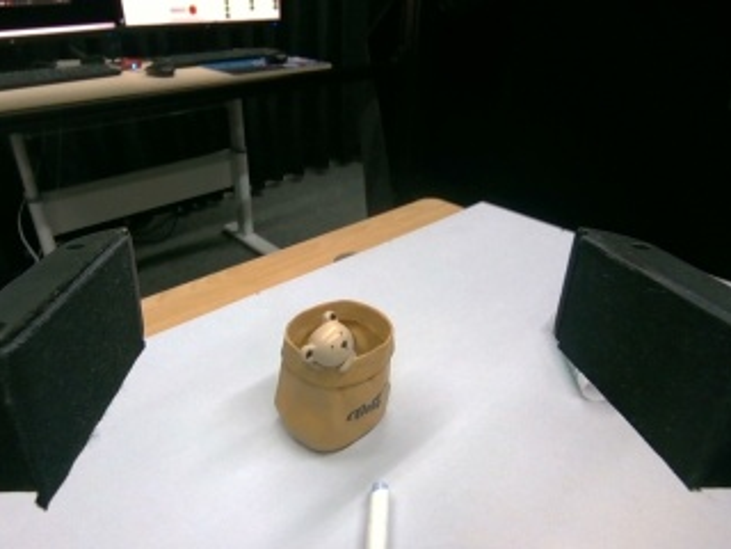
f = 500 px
How far into the scene is the cup seen at column 336, row 376, counting from the camera?
31.4 cm

Planning a pinch grasp: is the cup seen at column 336, row 376 narrower than the 19 cm finger gap?
Yes

